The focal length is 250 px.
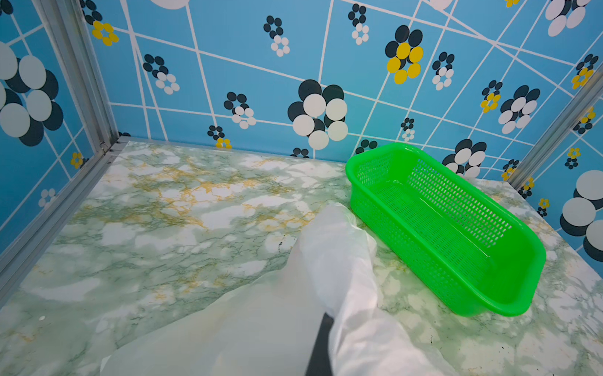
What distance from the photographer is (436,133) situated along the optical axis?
66.6 centimetres

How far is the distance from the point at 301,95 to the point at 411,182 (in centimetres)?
34.8

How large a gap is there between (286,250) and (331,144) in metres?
0.331

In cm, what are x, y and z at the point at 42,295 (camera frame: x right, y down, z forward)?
(-31.1, 12.2, 35.4)

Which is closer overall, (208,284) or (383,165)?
(208,284)

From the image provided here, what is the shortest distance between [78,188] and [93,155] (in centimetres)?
11.0

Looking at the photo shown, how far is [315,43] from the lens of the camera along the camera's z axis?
20.37 inches

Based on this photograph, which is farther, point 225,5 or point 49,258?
point 225,5

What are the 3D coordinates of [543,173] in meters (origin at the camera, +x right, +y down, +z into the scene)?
(0.787, -0.042, 0.699)

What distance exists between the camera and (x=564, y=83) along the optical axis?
1.890 ft

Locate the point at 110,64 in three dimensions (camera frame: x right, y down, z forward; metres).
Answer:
(-0.366, -0.225, 0.532)

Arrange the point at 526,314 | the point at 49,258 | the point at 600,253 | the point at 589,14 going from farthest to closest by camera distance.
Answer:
the point at 600,253, the point at 589,14, the point at 526,314, the point at 49,258

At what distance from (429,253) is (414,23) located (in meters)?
0.449

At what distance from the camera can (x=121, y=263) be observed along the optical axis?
0.394 metres

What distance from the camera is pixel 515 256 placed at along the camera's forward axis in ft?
1.472

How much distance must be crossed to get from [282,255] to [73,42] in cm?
49.8

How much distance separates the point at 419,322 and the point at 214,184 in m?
0.451

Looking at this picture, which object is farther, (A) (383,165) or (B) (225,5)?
(A) (383,165)

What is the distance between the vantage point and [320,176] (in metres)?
0.611

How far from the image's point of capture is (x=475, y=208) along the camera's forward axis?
20.10 inches

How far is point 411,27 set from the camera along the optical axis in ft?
1.640

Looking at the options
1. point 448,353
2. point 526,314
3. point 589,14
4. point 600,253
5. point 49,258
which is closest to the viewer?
point 448,353

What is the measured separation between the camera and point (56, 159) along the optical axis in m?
0.512
